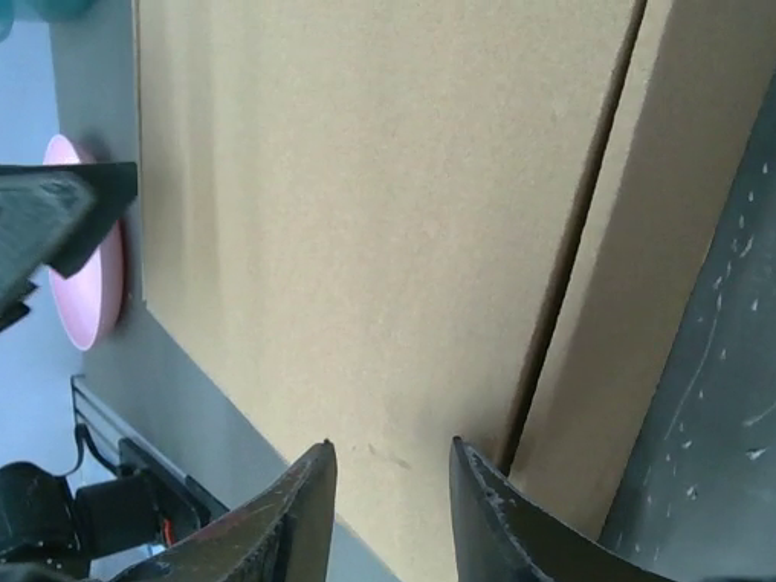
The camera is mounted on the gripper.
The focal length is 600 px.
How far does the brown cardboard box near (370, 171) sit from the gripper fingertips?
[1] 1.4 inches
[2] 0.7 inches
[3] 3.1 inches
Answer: [3]
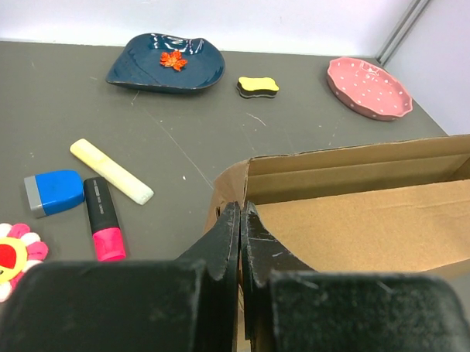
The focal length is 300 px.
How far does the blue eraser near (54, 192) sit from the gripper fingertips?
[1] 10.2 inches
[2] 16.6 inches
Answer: [1]
